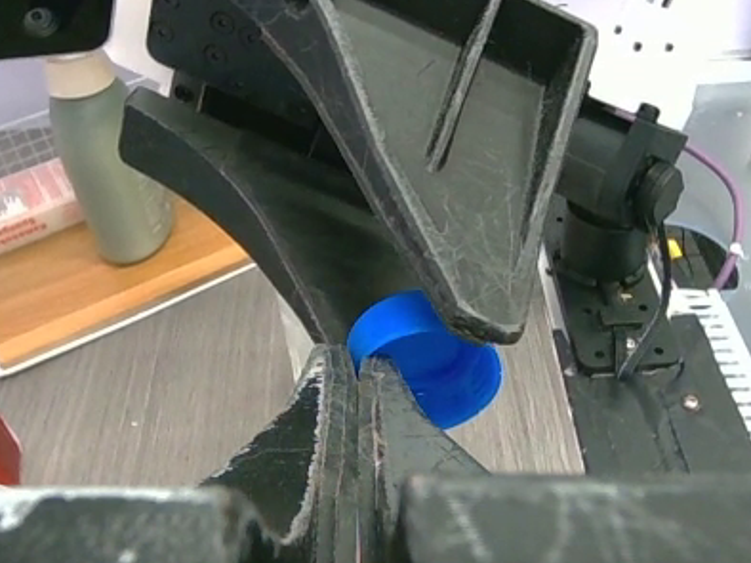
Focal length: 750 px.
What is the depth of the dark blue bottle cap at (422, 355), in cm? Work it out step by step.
Actual size: about 3.2 cm
Edge pixels: (365, 313), (487, 405)
Size in pixels = sqrt((487 - 365)^2 + (405 - 313)^2) = 153 px
Depth = focal length * actual size / size in pixels = 750 * 3.2 / 153 = 15.7 cm
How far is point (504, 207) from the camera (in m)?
0.14
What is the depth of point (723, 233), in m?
0.59
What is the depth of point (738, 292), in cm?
54.6
